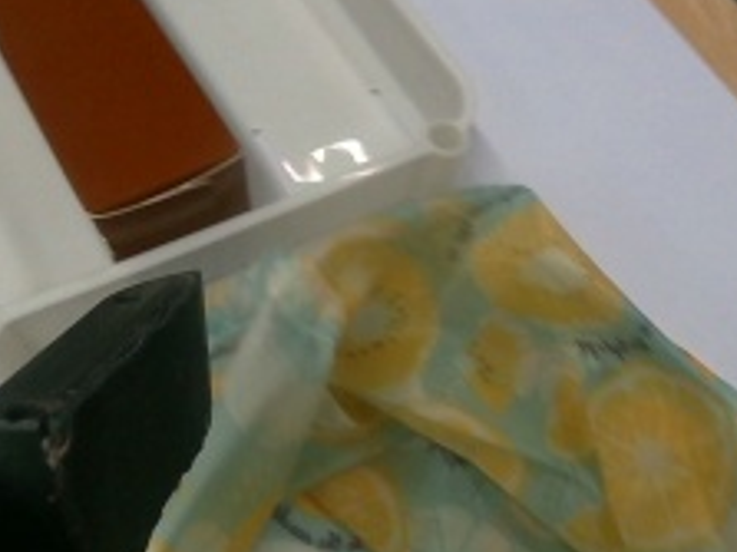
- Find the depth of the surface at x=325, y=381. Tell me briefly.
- 17.0 centimeters from the camera.
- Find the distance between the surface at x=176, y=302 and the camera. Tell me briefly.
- I'd estimate 8.7 centimeters.
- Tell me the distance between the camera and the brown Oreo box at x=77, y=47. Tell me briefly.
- The brown Oreo box at x=77, y=47 sits about 23.4 centimeters away.
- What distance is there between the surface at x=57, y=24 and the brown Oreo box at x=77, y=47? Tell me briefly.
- About 1.2 centimeters.
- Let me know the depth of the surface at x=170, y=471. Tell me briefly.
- Somewhere near 8.5 centimeters.
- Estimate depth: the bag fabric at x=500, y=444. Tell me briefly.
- 21.2 centimeters or so.
